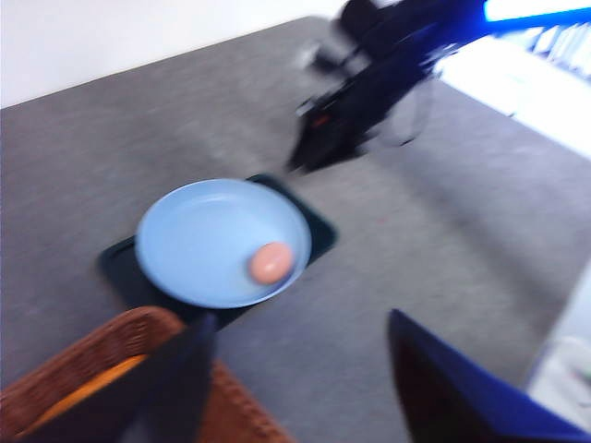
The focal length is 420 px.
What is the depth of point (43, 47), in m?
0.658
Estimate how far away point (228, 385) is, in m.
0.364
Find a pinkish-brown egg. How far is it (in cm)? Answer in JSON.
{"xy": [271, 262], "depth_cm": 49.0}
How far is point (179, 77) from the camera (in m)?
0.797
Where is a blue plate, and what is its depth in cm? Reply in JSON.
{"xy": [199, 234], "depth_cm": 54.4}
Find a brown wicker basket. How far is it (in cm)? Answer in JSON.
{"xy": [235, 419], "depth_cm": 36.3}
